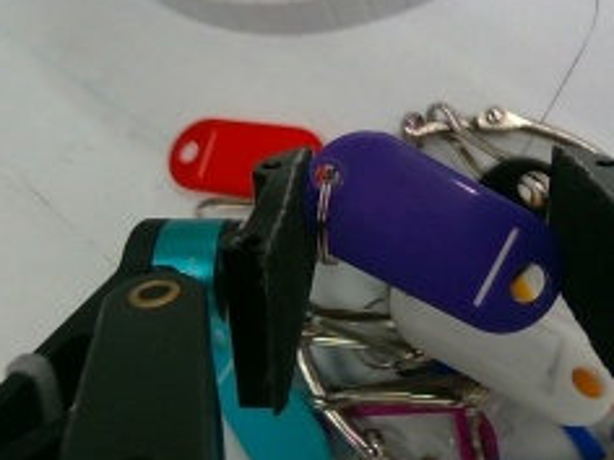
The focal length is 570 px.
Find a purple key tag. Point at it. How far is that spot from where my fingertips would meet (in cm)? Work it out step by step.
Where the fingertips would meet: at (419, 203), depth ≈ 11.2 cm
Purple key tag: at (409, 222), depth ≈ 8.5 cm
Forward = object depth - fingertip depth = 8.5 - 11.2 = -2.7 cm
Right of the fingertips ≈ -0.3 cm
Down from the fingertips ≈ 0.1 cm
Distance = sqrt(forward^2 + right^2 + down^2) = sqrt((-2.7)^2 + (-0.3)^2 + 0.1^2) = 2.7 cm
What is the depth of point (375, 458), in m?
0.113
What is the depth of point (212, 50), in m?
0.172
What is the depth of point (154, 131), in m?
0.166
